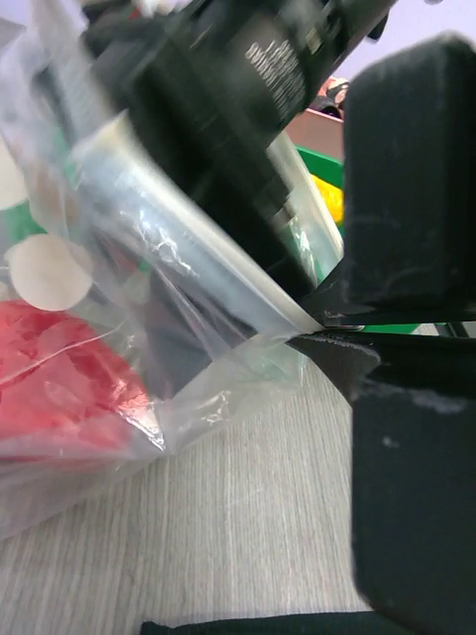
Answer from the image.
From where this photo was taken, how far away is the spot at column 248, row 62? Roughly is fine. About 129 mm.
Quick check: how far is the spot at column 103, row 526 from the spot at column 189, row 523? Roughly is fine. About 45 mm.
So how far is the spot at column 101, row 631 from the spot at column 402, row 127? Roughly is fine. About 218 mm.
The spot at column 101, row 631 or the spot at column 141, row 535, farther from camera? The spot at column 141, row 535.
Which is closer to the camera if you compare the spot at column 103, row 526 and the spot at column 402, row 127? The spot at column 402, row 127.
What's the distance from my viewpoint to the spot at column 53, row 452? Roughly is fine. About 206 mm.
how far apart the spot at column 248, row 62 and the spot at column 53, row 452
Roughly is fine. About 203 mm.
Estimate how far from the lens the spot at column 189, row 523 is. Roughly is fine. About 208 mm.
